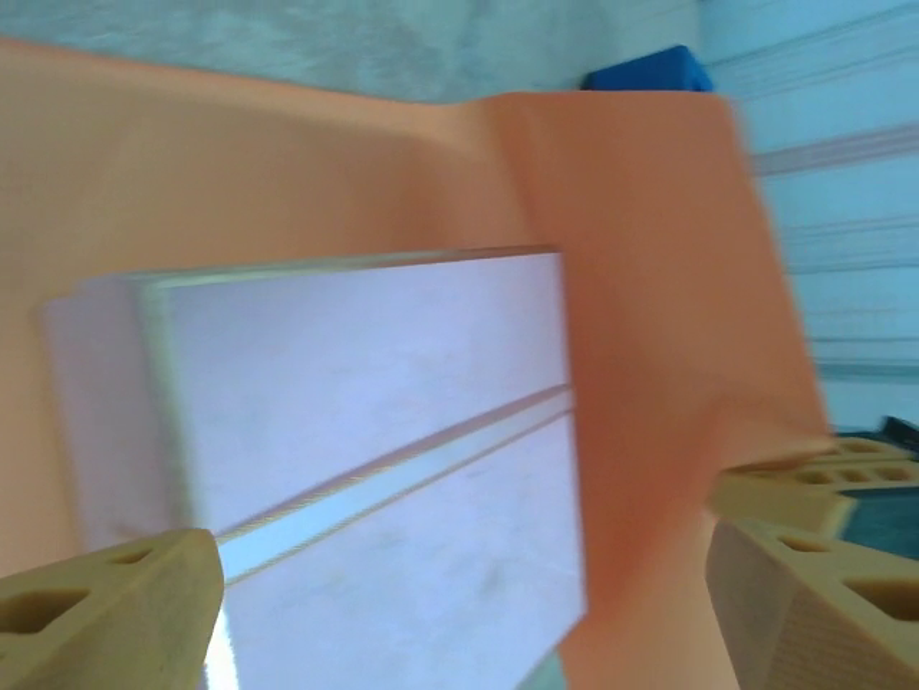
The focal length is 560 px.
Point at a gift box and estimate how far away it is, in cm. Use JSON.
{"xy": [359, 416], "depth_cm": 13.5}
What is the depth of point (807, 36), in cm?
56.6
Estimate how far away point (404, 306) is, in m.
0.15
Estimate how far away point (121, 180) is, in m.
0.16
